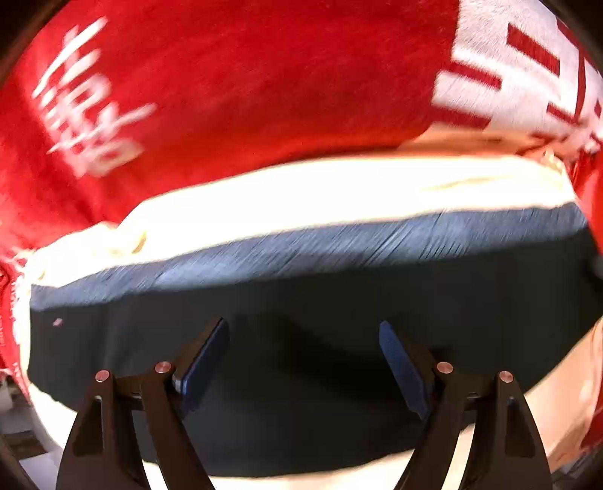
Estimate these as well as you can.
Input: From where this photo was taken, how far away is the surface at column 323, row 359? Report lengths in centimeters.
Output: 14.2
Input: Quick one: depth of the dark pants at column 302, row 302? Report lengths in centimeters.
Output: 15.1
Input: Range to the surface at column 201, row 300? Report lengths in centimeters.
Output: 15.8
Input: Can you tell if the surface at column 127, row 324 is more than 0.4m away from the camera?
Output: No.
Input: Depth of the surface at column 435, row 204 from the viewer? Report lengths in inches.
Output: 6.2
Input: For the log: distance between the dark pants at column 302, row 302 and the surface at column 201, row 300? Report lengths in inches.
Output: 2.9
